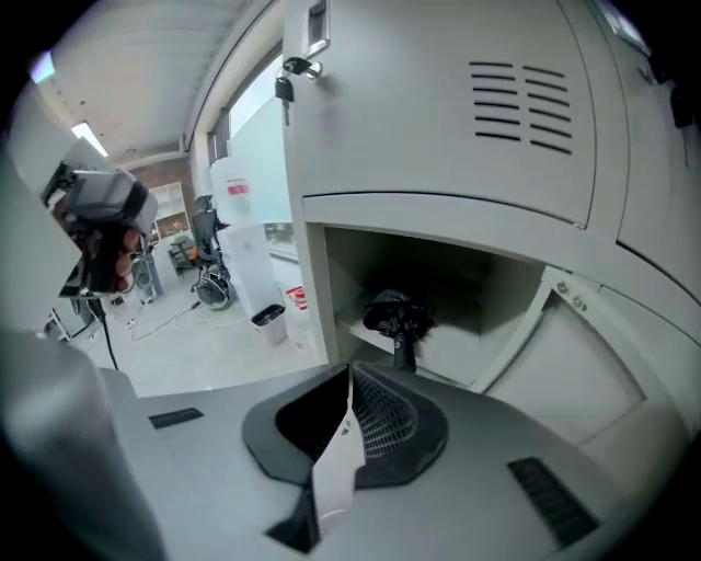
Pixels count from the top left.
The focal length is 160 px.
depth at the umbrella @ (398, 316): 26.2 cm.
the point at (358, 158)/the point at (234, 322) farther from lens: The point at (234, 322).
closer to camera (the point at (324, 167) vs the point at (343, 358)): The point at (324, 167).
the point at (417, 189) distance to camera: 10.4 cm.
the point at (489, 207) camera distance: 8.1 cm.
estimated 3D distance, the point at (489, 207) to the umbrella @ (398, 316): 20.9 cm.
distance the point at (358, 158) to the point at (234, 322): 162.0 cm.
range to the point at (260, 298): 114.1 cm.
